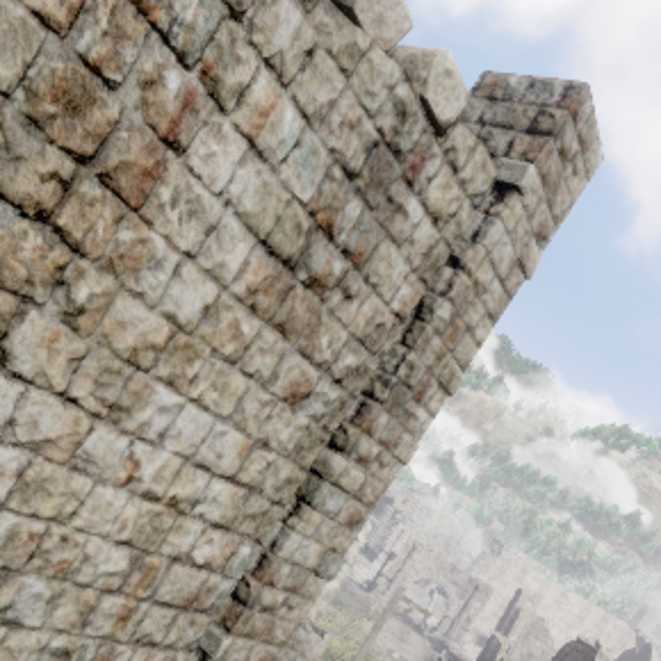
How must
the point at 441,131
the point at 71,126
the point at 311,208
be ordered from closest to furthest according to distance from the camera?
the point at 71,126
the point at 311,208
the point at 441,131

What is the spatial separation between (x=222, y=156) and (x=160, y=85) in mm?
734

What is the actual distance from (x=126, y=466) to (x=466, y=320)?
4375 millimetres

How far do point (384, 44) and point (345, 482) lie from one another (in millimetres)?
4226

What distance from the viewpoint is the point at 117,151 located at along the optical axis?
4.95 metres

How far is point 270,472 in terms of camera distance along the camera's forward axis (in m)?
7.43

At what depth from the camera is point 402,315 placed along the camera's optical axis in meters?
8.15

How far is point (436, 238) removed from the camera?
808cm

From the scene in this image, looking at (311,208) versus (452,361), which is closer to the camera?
(311,208)

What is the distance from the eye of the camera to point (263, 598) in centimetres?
766

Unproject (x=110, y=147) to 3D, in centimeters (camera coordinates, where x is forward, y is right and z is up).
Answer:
(490, -147, 117)

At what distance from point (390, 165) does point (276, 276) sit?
154cm

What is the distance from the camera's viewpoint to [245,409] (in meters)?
6.79

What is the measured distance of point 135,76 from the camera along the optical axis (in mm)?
4885

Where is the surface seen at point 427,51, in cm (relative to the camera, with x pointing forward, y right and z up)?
(715, 80, 241)

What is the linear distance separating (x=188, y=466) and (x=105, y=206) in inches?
100

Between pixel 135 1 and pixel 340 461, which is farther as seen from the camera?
pixel 340 461

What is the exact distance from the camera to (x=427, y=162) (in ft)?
24.6

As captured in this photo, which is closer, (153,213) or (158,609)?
(153,213)

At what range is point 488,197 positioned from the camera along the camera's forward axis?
849 centimetres

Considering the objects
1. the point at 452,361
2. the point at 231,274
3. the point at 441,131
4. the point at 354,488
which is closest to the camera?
the point at 231,274

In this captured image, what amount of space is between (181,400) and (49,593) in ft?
6.57

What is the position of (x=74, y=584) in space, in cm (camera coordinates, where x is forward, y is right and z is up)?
(587, -224, -220)
